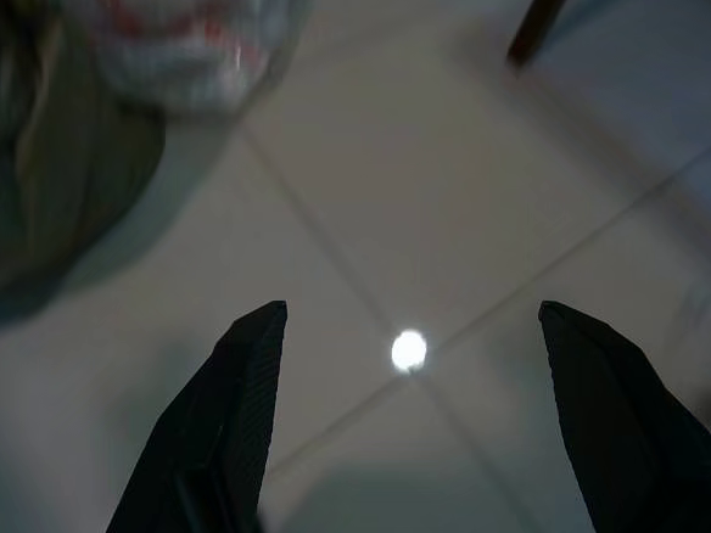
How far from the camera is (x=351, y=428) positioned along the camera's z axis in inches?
26.11

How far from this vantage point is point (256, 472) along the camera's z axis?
8.4 cm

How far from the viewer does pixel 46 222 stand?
59.4 cm

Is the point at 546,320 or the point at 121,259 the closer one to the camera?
the point at 546,320

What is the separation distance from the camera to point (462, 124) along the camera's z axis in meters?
0.910

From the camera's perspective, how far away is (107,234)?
0.813 m

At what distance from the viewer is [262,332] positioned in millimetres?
93

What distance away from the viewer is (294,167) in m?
0.852

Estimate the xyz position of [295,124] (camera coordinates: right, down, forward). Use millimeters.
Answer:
(-108, -255, 887)

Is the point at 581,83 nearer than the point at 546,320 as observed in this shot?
No

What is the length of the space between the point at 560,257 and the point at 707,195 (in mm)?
339

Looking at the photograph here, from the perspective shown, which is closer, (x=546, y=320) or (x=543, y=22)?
(x=546, y=320)

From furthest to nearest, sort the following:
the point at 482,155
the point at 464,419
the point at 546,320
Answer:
the point at 482,155, the point at 464,419, the point at 546,320

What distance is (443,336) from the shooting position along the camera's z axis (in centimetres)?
73.3

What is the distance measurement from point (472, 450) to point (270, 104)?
0.669m

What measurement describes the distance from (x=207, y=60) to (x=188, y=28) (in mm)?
54

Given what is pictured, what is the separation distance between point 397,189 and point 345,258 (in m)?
0.161

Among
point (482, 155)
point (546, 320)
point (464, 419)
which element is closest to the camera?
point (546, 320)

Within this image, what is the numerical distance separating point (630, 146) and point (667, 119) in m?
0.121

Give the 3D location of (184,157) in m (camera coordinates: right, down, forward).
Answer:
(-0.294, -0.188, 0.853)

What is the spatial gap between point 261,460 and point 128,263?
2.606ft

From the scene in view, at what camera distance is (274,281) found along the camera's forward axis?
761mm

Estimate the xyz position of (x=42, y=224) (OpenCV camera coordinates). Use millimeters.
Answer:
(-369, -50, 586)
